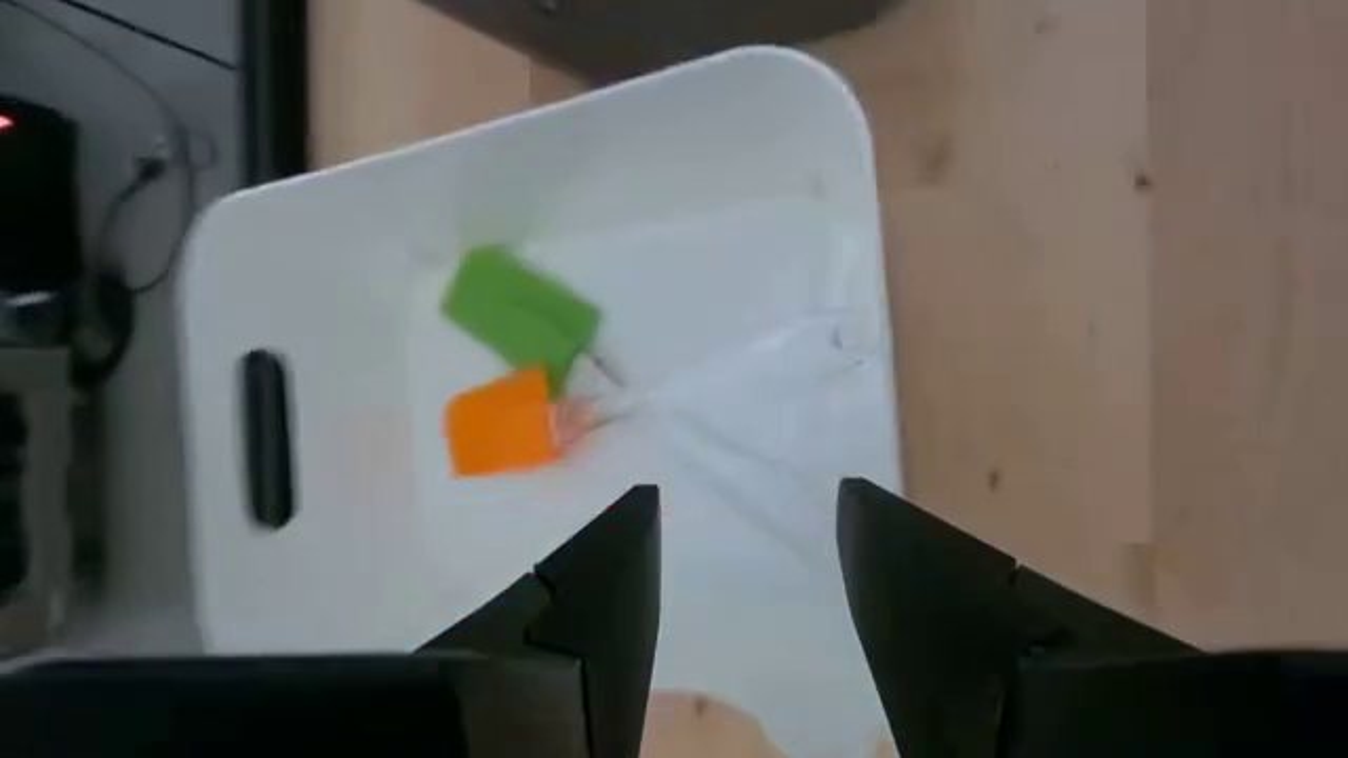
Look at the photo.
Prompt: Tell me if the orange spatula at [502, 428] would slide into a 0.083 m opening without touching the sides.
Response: Yep.

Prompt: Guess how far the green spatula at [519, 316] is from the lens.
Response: About 0.252 m.

